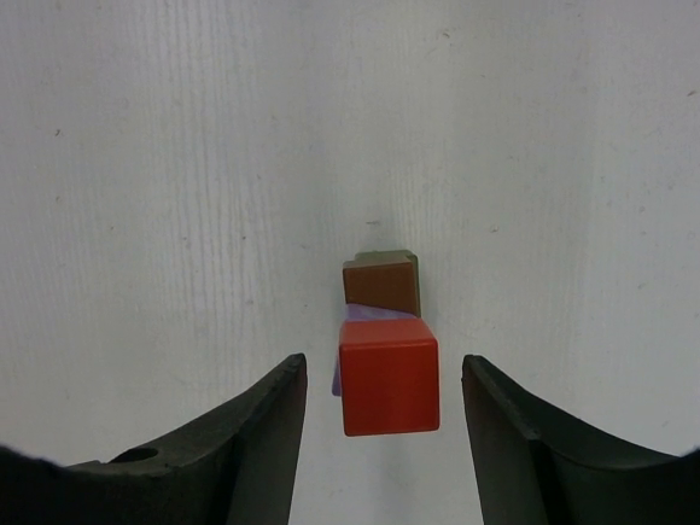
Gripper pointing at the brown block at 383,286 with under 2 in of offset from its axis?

yes

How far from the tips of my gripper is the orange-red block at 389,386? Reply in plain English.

0.5 in from the fingertips.

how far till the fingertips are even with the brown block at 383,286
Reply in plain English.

1.9 in ahead.

